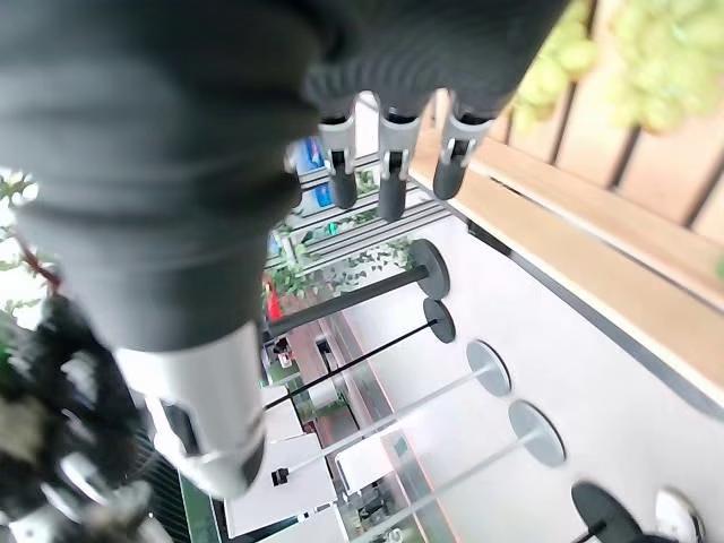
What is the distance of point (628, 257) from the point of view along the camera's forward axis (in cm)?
24.7

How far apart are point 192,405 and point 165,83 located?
0.05m

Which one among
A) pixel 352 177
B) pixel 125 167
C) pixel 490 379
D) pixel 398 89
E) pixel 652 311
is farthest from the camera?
pixel 490 379

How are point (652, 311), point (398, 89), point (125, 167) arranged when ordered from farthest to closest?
point (652, 311) > point (398, 89) > point (125, 167)

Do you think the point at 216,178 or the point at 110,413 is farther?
the point at 110,413

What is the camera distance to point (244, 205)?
55mm

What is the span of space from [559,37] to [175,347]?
35.9 cm

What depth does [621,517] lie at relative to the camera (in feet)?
3.68

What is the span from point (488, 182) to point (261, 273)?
0.34 m

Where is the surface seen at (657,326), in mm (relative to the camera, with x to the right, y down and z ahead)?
(178, 21, 204)

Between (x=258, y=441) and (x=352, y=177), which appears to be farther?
(x=352, y=177)

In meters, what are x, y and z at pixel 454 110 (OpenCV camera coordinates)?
(0.035, -0.057, 0.115)

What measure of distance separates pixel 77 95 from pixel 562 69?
0.34m

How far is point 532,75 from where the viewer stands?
0.956 ft

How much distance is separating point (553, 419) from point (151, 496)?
4.577ft

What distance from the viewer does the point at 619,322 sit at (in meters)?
0.21

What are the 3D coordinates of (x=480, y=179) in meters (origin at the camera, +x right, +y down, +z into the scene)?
(0.133, -0.109, 0.356)

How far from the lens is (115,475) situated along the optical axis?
0.22 metres

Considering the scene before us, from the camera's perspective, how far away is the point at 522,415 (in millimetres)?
1449

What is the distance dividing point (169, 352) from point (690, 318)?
0.27 metres

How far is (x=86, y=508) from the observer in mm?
206

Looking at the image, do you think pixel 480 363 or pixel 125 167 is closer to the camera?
pixel 125 167

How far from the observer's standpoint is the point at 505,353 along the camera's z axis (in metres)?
1.45
